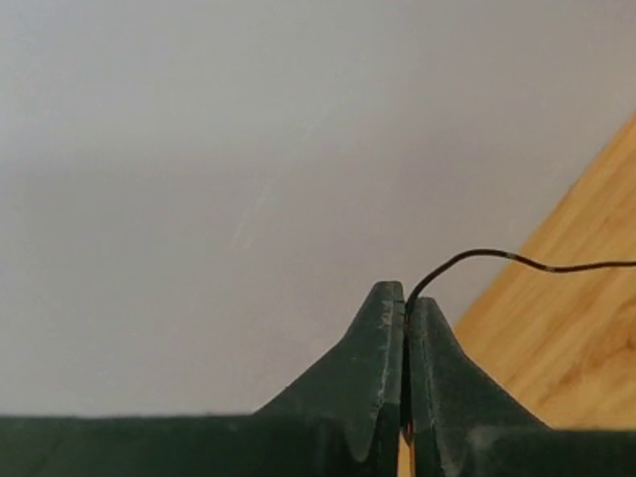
From where the picture was taken, the point at (78, 168) is about forty-nine centimetres away.
Between the point at (230, 189) and the point at (190, 157), the distance is four centimetres.
Measured from the camera, the point at (190, 157) is fifty-one centimetres away.
The point at (8, 409) is at a depth of sixty centimetres.
Along the camera's viewing axis, the point at (230, 189) is fifty-three centimetres out.
The direct distance between the point at (78, 168) and the point at (300, 287) works out to twenty centimetres.
As for the point at (300, 287) and the point at (227, 37), the farther away is the point at (300, 287).
